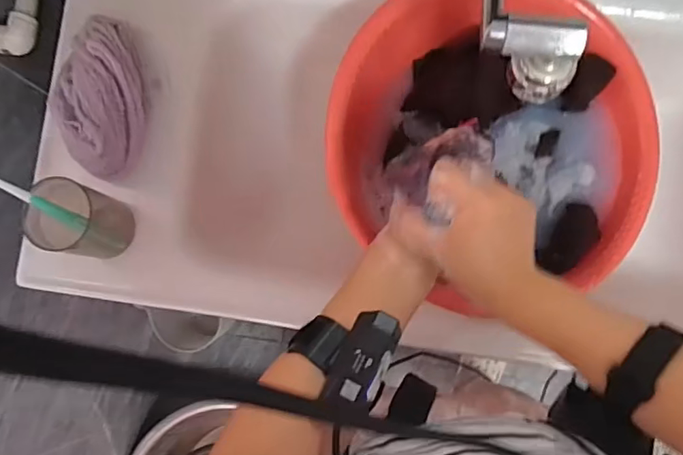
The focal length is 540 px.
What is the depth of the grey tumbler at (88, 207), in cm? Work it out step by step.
Opposite edges: (22, 220), (135, 220)
True size: about 12.5 cm
Apparent size = 135 - 22 = 113 px
Distance from the camera = focal length * true size / apparent size = 540 * 12.5 / 113 = 59.7 cm
